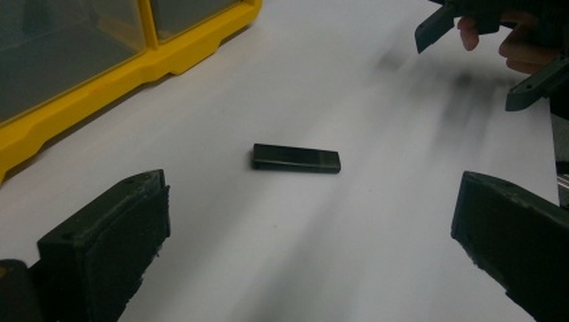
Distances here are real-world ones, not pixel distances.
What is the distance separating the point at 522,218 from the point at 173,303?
14.7 centimetres

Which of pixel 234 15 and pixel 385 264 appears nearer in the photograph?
pixel 385 264

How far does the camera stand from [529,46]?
26.2 cm

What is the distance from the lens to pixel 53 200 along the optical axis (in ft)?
0.546

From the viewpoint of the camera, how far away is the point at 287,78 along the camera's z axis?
27.4 centimetres

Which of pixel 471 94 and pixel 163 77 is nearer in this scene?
pixel 163 77

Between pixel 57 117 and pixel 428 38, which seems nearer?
pixel 57 117

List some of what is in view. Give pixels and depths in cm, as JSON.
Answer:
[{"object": "stick", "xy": [297, 158], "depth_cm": 20.3}]

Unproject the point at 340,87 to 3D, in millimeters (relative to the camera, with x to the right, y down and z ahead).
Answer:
(53, -70, 277)

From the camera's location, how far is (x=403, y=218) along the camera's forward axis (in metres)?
0.198

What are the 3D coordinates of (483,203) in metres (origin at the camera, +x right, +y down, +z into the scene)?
(0.053, 0.011, 0.077)

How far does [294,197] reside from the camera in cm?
19.4

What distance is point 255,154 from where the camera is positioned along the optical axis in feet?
0.649

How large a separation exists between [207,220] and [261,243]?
3.5 cm

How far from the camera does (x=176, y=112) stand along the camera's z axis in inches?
8.82

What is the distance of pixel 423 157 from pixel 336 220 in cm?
10.2

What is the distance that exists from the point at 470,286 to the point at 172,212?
0.185 m

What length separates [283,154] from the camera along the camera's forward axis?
0.664 feet
